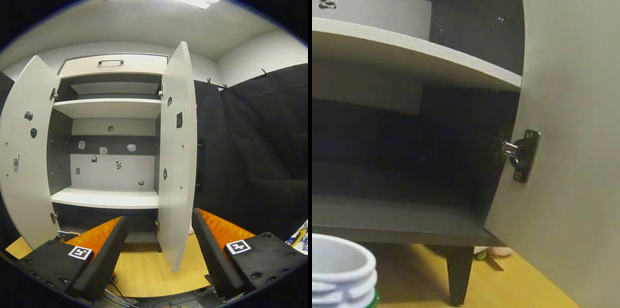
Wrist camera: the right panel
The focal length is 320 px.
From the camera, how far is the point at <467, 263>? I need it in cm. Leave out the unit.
34.2

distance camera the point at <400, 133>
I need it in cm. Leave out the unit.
52.5

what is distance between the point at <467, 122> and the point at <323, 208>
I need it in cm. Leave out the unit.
23.7

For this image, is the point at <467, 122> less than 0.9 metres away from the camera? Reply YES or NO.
YES

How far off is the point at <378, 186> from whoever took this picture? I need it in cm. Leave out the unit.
36.6

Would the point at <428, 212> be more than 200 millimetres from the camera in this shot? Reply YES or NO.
YES

